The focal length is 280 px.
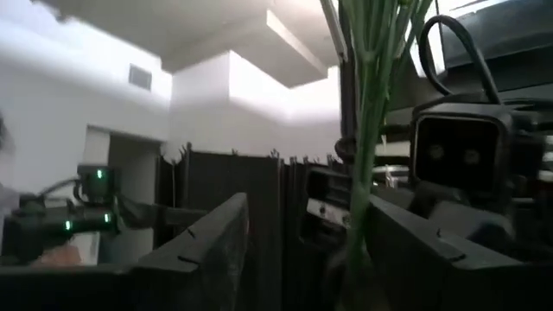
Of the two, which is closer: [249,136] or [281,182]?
[281,182]

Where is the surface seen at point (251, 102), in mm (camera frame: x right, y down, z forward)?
(-360, -619, 3277)

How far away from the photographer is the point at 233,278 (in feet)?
0.273

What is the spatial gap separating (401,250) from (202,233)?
0.053m

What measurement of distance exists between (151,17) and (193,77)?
79.9 centimetres

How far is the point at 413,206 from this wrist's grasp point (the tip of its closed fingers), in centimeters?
7.6

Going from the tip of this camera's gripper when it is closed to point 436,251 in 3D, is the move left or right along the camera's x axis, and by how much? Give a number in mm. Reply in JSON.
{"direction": "right", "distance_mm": 24}

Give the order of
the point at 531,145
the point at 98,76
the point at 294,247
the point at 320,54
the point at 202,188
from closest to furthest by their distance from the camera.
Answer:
the point at 531,145 < the point at 202,188 < the point at 294,247 < the point at 98,76 < the point at 320,54

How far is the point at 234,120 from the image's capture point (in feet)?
10.062

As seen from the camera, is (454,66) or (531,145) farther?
(454,66)

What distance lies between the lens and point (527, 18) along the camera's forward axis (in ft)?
7.182

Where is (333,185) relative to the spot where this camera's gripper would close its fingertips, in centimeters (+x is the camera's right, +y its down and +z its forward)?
(2.9, 0.4, 10.2)

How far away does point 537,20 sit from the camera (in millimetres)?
2202

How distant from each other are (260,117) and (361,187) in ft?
10.761

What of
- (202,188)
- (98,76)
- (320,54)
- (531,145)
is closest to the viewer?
(531,145)

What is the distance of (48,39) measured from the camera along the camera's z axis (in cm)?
259.8

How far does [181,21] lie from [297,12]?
1201 mm

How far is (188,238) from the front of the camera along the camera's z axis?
0.225ft

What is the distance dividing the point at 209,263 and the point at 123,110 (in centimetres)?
357.9

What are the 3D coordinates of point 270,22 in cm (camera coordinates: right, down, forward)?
(-11.5, -130.1, 273.2)

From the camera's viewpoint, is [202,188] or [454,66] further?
[454,66]

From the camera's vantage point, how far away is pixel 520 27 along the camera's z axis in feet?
7.480

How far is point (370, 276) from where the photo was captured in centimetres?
9.8

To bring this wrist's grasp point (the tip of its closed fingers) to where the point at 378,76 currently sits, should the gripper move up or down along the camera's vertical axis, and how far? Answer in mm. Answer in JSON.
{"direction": "up", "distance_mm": 42}

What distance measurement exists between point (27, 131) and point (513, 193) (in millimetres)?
3263

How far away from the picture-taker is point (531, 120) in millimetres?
145

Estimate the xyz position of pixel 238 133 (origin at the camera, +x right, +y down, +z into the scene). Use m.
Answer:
(-0.480, -0.237, 3.071)
